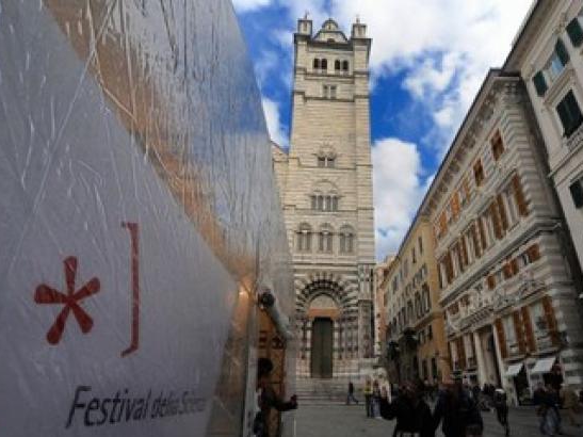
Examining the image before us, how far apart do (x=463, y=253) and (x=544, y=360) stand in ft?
24.2

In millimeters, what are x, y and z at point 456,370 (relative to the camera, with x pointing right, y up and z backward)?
(8180, -7511, -21009)

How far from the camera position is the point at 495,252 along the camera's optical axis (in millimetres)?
16588

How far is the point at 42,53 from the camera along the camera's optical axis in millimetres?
1158

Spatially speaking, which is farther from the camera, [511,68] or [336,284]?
[336,284]

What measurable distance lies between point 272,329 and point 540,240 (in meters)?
10.8

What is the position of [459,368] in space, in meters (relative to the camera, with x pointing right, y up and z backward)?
(8.18, -7.27, -20.62)

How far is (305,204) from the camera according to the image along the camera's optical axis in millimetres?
29135

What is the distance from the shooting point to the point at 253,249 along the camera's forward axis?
14.3 feet

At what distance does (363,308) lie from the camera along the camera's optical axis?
2636 cm

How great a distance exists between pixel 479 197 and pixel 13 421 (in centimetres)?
1903

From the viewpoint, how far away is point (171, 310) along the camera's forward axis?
1.90 meters

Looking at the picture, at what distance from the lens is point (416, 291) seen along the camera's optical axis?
93.0 ft

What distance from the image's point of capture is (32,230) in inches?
42.9

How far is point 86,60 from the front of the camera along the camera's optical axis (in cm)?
136

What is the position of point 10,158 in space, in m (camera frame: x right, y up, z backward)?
(-0.68, 0.14, -1.03)

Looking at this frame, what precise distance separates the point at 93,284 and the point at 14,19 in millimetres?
747

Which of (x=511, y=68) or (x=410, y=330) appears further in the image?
(x=410, y=330)

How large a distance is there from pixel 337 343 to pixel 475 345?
9.42 metres

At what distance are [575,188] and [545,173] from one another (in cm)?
203

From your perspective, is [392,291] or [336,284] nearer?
[336,284]

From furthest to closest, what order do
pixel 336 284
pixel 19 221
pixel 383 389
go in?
pixel 336 284 > pixel 383 389 > pixel 19 221

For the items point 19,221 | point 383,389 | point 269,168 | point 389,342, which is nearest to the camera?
point 19,221
